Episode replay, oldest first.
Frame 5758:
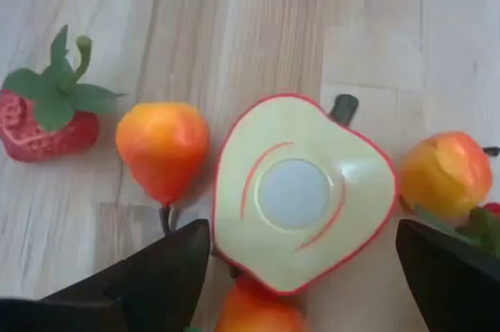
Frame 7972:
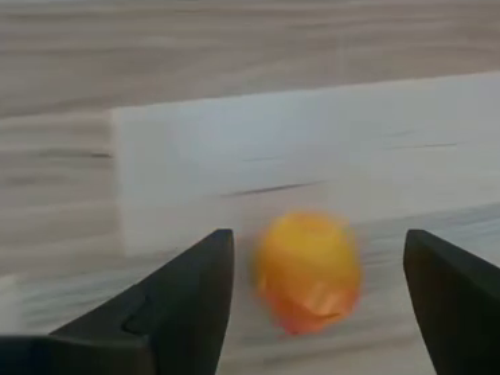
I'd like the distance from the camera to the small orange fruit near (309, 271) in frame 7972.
It's about 11.6 centimeters away.
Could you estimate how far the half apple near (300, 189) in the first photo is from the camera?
9.8 centimeters or so.
